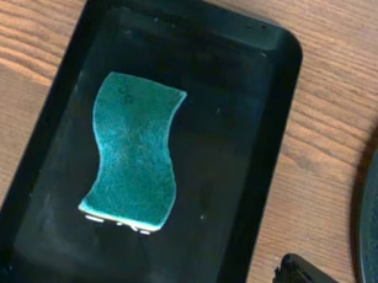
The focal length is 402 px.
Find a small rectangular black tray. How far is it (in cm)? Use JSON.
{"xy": [251, 168], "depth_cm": 34.3}
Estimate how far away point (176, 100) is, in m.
0.33
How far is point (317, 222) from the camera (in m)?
0.34
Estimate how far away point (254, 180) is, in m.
0.34
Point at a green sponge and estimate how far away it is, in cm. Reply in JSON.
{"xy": [135, 149], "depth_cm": 31.2}
